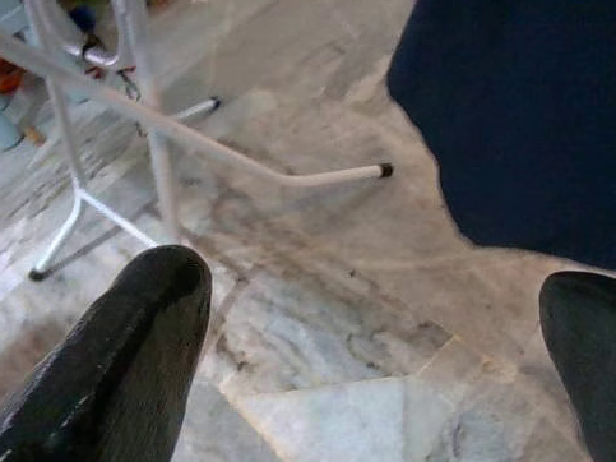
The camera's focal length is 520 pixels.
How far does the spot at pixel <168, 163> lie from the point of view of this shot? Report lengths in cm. 79.9 cm or so.
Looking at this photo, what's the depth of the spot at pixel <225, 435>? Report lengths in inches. Its depth is about 32.4 in.
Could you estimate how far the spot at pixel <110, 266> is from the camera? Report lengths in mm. Roughly 1129 mm from the viewpoint.
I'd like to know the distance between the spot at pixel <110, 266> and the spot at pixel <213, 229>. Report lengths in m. It's about 0.237 m.
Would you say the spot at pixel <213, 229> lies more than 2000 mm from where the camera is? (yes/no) No
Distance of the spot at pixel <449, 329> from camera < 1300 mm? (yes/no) Yes
